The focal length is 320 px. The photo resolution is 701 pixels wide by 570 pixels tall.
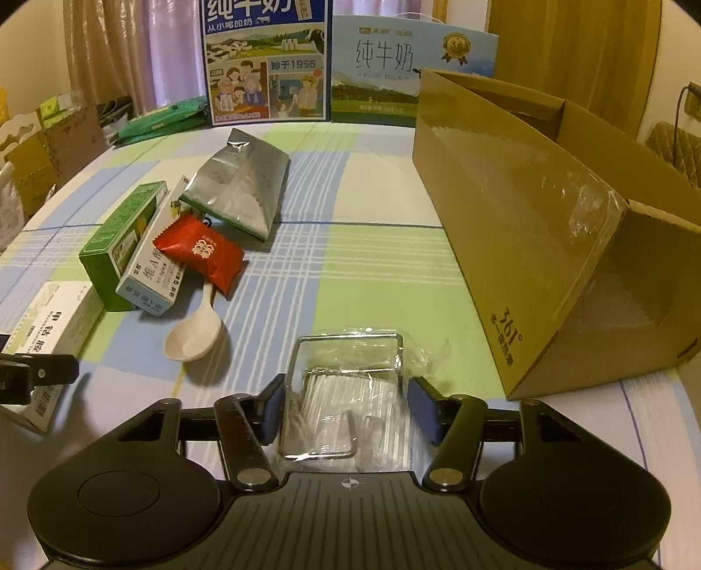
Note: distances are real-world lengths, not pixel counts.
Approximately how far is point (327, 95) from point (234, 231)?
35.2 cm

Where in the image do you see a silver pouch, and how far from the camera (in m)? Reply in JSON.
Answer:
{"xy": [241, 189], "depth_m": 0.258}

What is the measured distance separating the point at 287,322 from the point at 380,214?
153 millimetres

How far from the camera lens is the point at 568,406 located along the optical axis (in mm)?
166

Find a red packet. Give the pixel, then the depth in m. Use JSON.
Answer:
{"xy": [202, 250], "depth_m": 0.211}

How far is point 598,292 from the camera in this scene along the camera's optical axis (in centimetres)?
10.6

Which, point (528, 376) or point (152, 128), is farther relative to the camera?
point (152, 128)

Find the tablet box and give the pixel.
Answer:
(53, 325)

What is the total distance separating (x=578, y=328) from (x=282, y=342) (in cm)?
16.5

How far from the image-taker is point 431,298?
9.07 inches

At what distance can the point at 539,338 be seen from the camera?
137mm

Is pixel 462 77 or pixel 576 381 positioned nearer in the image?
pixel 576 381

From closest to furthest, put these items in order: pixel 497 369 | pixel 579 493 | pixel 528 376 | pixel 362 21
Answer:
pixel 579 493, pixel 528 376, pixel 497 369, pixel 362 21

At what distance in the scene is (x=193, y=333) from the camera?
186mm

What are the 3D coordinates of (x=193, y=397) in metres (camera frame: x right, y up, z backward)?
(-0.089, -0.054, -0.168)

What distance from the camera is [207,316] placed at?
0.665ft

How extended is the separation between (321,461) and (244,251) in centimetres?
19.3

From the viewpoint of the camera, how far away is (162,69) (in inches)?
42.32

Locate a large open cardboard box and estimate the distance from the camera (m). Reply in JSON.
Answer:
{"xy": [526, 219], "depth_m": 0.144}

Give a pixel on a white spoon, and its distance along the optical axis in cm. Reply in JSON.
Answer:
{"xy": [193, 338], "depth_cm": 18.3}

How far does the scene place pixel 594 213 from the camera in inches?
3.67

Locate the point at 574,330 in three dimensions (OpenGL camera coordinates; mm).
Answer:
(102, -13, -124)
